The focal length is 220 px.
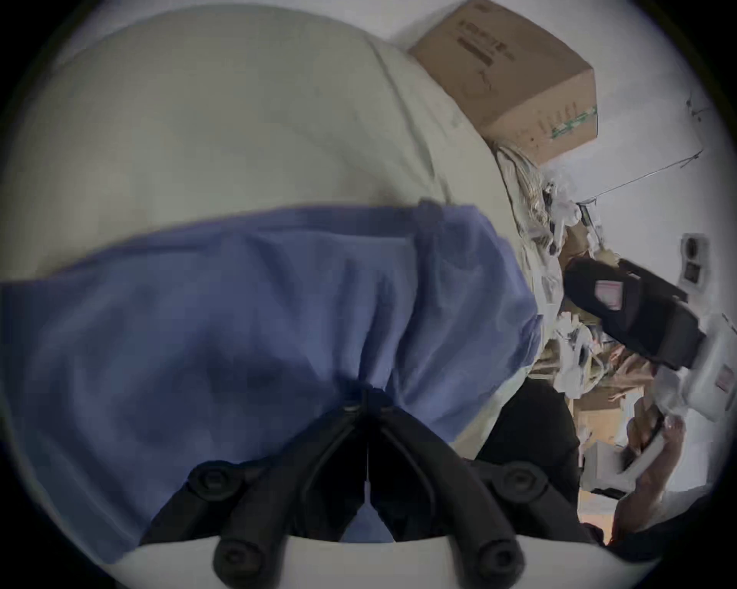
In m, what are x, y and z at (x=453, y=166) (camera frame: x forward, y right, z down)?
(0.247, 0.114, -0.174)

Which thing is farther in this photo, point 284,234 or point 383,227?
point 383,227

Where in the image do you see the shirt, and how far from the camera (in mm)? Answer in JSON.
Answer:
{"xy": [238, 318], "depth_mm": 91}

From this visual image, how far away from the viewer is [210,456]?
0.070m

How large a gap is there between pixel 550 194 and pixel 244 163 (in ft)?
2.864

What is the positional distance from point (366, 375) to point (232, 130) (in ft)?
0.588

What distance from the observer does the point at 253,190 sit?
0.102 m

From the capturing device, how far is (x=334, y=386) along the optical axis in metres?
0.105

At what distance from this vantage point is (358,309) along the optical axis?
0.391 feet

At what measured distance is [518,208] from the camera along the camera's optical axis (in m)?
0.399

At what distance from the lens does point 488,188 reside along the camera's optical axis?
1.015 ft

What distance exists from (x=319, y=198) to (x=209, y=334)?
0.098 m

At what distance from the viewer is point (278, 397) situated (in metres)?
0.092

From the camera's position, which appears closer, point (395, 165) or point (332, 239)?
point (332, 239)

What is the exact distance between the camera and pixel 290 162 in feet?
0.390

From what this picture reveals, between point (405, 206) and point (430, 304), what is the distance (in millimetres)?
81

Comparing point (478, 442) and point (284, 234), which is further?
point (478, 442)

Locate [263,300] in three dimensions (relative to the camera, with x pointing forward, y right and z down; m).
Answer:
(0.097, -0.050, 0.002)
